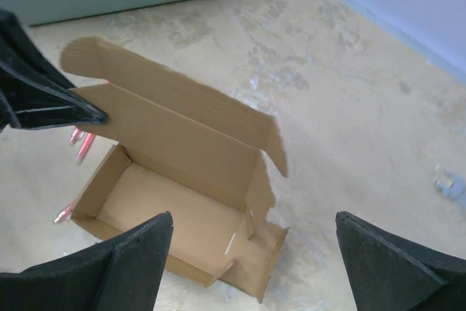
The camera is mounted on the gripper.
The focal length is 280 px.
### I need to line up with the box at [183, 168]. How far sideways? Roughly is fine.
8 centimeters to the left.

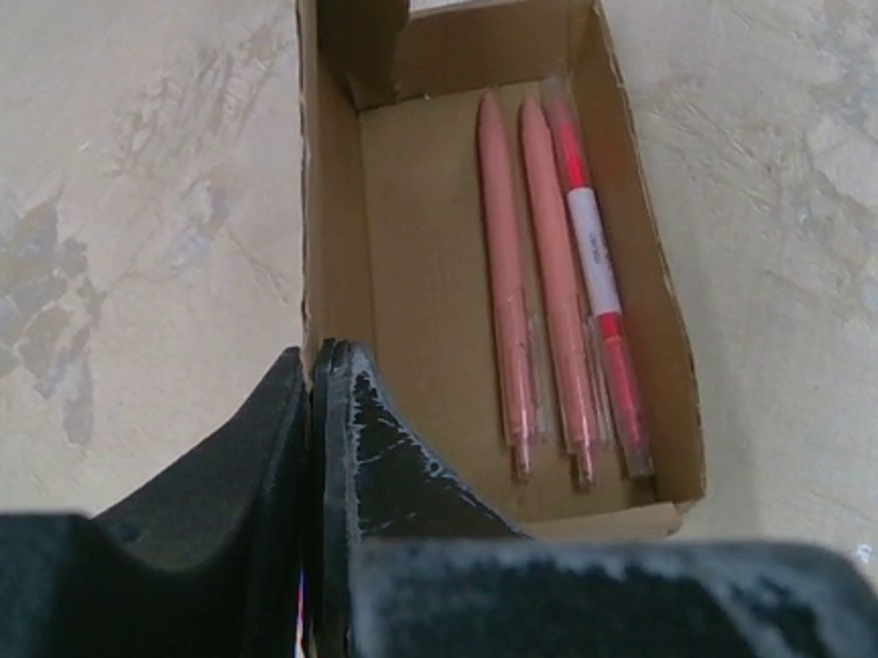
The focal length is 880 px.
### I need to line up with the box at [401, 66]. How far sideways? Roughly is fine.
2 centimeters to the right.

